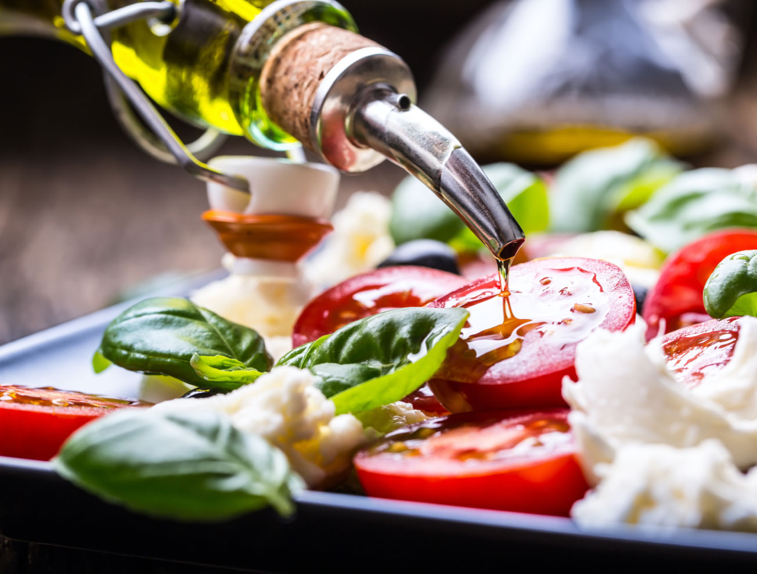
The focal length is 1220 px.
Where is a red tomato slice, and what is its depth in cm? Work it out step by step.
Location: (479, 463)
Endpoints: (354, 461), (577, 461)
Size in the image = 577 - 354 = 223 px
True size ≈ 4.5 cm
Depth = focal length * true size / size in the image = 1220 * 4.5 / 223 = 24.6 cm
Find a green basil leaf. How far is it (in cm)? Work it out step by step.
Location: (178, 465)
Endpoints: (62, 451), (301, 481)
Size in the image = sqrt((301 - 62)^2 + (481 - 451)^2) = 241 px
True size ≈ 4.5 cm
Depth = focal length * true size / size in the image = 1220 * 4.5 / 241 = 22.8 cm
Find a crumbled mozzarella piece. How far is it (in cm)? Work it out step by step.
Location: (289, 421)
Endpoints: (162, 403), (357, 447)
Size in the image = sqrt((357 - 162)^2 + (447 - 403)^2) = 200 px
True size ≈ 4.2 cm
Depth = focal length * true size / size in the image = 1220 * 4.2 / 200 = 25.6 cm
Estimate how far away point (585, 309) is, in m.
0.28
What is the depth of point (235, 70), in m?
0.35
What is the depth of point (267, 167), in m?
0.36
